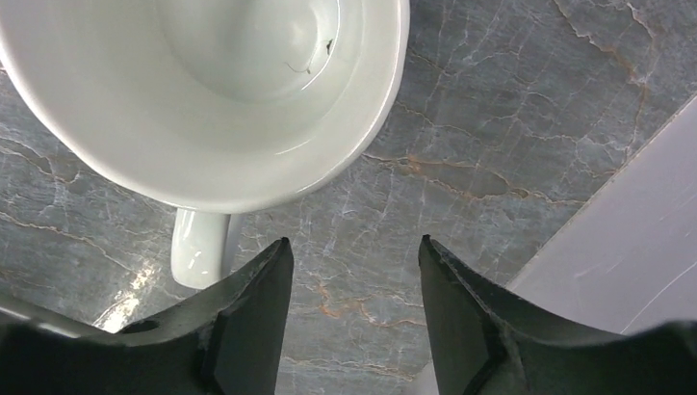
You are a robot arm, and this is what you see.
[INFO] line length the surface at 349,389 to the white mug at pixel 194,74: 21.8 cm
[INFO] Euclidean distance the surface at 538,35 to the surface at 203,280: 17.9 cm
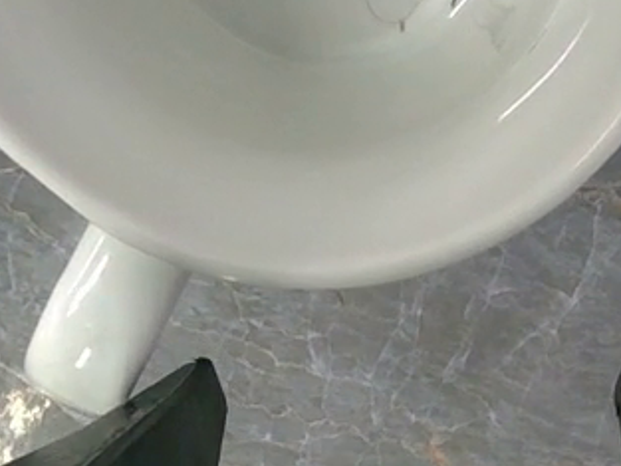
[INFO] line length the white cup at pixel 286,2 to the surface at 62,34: 7.4 cm
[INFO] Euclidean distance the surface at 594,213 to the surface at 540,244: 1.5 cm
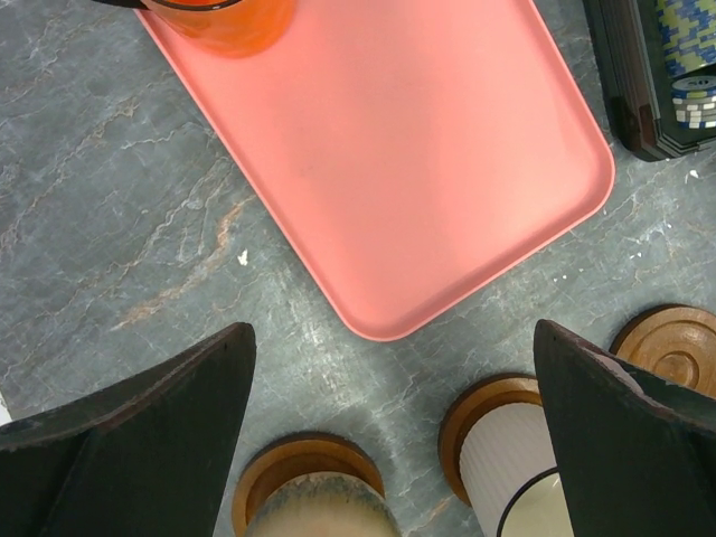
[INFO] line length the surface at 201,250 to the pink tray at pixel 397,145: 15.0 cm
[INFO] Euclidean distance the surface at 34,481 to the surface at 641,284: 38.3 cm
